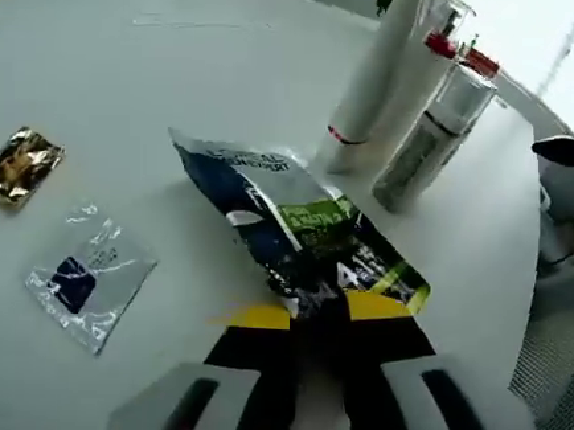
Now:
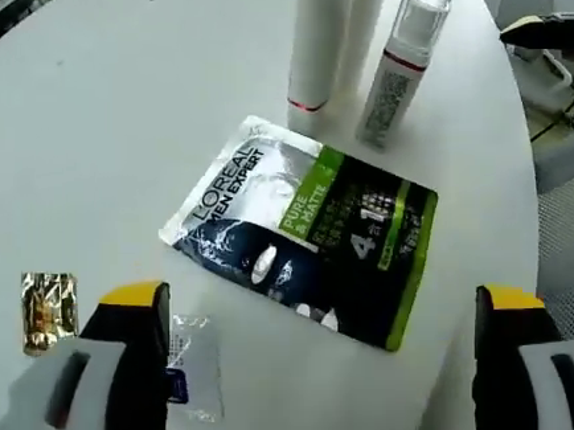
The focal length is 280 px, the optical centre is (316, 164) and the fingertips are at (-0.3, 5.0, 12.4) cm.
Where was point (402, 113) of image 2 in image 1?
[423, 181]
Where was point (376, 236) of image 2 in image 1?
[361, 279]
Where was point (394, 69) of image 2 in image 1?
[428, 127]
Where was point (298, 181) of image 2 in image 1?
[307, 200]
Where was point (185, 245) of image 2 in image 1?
[188, 157]
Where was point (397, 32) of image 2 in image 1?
[441, 98]
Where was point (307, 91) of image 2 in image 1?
[348, 123]
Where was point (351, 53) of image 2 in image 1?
[396, 113]
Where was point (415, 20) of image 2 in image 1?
[459, 91]
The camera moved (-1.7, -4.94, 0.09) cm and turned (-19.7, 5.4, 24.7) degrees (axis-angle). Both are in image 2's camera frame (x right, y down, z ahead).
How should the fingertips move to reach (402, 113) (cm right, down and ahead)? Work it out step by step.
Match in image 1: (423, 181)
Lens distortion: small
With the camera's turn undone = (423, 181) rotated by (19.7, -5.4, -24.7) degrees = (376, 43)
Shift in y = 43 - 113 = -70 px
Pixels from centre = 43 - 164 = -121 px
Depth = (focal length * move down - pixels from centre * move ahead) / shift = (280 * (-4.94) - (-121) * 0.09) / (-70) = (-1383.2 - (-10.89)) / (-70) = -1372.31 / (-70) = 19.6 cm
Right of the camera ~ 6.3 cm
Down from the camera ~ -3.7 cm
Offset = (right, down, depth) - fingertips = (6.3, -3.7, 19.6) - (-0.3, 5.0, 12.4) = (6.6, -8.7, 7.2) cm
Would the fingertips close on that exact spot? no
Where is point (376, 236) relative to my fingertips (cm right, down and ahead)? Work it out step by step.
Match in image 1: (361, 279)
Lens distortion: small
With the camera's turn undone = (361, 279) rotated by (19.7, -5.4, -24.7) degrees = (354, 158)
Shift in y = 158 - 236 = -78 px
Pixels from centre = 158 - 164 = -6 px
Depth = (focal length * move down - pixels from centre * move ahead) / shift = (280 * (-4.94) - (-6) * 0.09) / (-78) = (-1383.2 - (-0.54)) / (-78) = -1382.66 / (-78) = 17.7 cm
Right of the camera ~ 3.9 cm
Down from the camera ~ 4.7 cm
Offset = (right, down, depth) - fingertips = (3.9, 4.7, 17.7) - (-0.3, 5.0, 12.4) = (4.2, -0.3, 5.3) cm
Would the fingertips close on that exact spot? no
